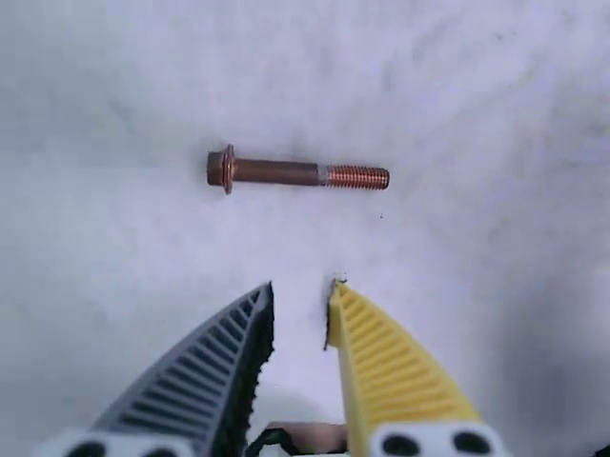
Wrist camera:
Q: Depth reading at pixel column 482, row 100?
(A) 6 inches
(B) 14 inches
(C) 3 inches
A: (A)
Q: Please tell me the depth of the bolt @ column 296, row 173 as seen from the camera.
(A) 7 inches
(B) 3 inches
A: (A)
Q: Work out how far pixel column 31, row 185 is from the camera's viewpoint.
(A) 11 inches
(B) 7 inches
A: (B)
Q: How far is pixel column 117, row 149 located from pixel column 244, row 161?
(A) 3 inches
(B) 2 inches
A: (B)
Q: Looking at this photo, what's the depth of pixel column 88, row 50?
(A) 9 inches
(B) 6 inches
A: (B)
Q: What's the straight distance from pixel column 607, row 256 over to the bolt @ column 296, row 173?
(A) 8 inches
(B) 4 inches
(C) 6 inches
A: (C)
